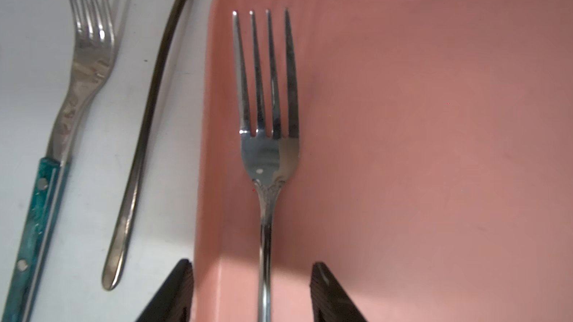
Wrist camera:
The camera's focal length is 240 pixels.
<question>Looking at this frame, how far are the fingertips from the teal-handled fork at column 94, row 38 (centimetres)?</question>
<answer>13 centimetres</answer>
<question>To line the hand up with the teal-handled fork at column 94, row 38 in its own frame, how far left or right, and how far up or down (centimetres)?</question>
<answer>9 centimetres to the left, 7 centimetres up</answer>
